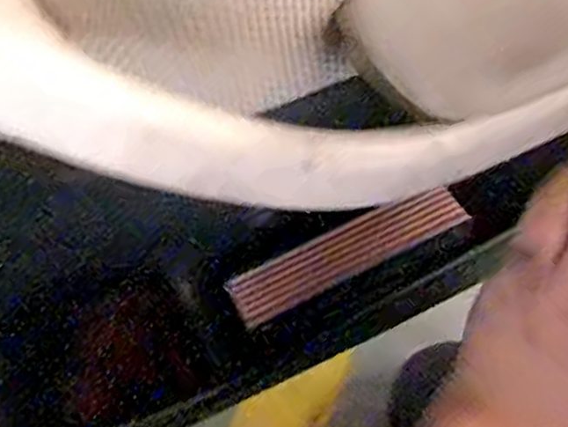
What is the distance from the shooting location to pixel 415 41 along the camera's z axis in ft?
0.974

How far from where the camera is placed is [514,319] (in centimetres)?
28.0

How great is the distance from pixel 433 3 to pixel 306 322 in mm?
267

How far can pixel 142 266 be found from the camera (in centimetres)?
46.9

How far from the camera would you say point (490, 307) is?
0.285 meters

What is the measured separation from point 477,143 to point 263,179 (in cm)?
10.3

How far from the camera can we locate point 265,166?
26.4 centimetres

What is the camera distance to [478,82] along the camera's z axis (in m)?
0.298

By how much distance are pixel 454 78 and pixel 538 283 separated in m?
0.093

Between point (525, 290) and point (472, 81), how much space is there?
92 mm

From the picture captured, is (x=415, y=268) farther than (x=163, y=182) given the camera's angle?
Yes

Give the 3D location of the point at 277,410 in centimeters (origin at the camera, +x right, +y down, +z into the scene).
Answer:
(-0.7, 22.9, 82.4)

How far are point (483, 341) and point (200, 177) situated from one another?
135 mm

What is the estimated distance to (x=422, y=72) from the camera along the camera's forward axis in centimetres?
29.5

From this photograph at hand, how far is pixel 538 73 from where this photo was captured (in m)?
0.303

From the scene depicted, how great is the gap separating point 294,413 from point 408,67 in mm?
597

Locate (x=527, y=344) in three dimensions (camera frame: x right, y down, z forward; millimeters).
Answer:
(97, 52, 280)

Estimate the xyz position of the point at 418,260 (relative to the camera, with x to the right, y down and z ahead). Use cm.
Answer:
(9.6, 3.2, 49.4)

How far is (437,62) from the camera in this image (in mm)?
296
